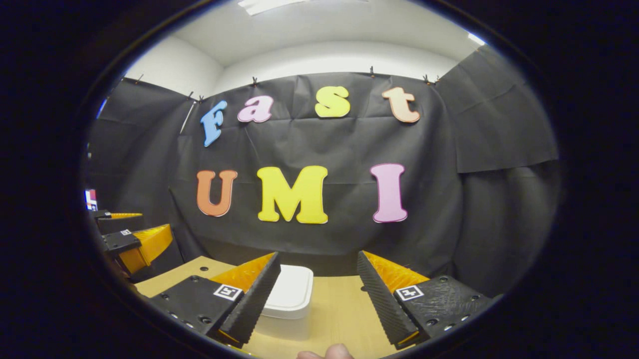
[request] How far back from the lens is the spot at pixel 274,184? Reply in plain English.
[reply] 751 mm, roughly.
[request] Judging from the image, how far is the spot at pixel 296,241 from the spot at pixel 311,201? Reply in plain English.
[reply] About 230 mm apart.
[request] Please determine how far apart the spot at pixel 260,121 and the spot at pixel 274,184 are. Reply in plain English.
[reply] The distance is about 421 mm.
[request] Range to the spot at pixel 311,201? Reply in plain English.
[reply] Around 725 mm.
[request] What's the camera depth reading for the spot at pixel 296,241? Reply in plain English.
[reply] The spot at pixel 296,241 sits about 707 mm away.
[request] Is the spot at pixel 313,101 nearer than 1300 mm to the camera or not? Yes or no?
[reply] Yes.
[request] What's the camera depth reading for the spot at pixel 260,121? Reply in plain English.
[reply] Depth: 789 mm.
